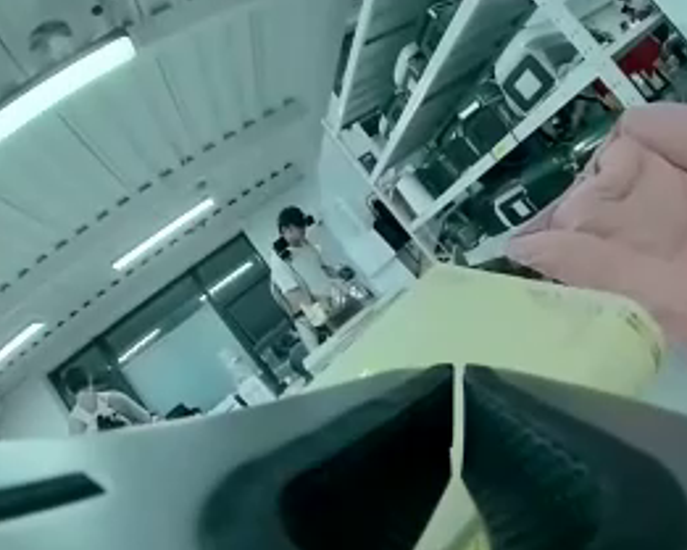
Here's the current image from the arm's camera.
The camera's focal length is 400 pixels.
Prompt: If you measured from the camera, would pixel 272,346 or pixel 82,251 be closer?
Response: pixel 82,251

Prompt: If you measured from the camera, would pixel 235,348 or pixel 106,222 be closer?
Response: pixel 106,222

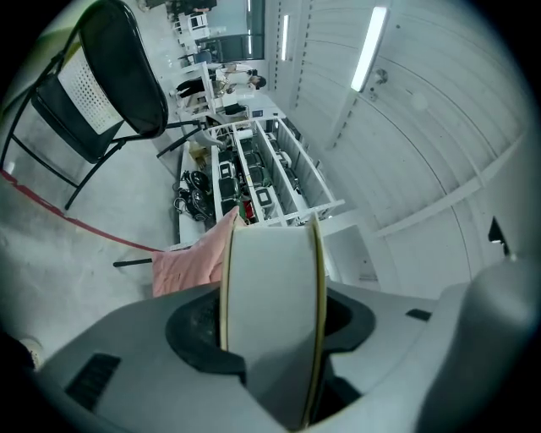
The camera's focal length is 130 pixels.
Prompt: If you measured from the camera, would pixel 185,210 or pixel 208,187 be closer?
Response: pixel 185,210

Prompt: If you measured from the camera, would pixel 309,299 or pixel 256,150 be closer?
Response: pixel 309,299

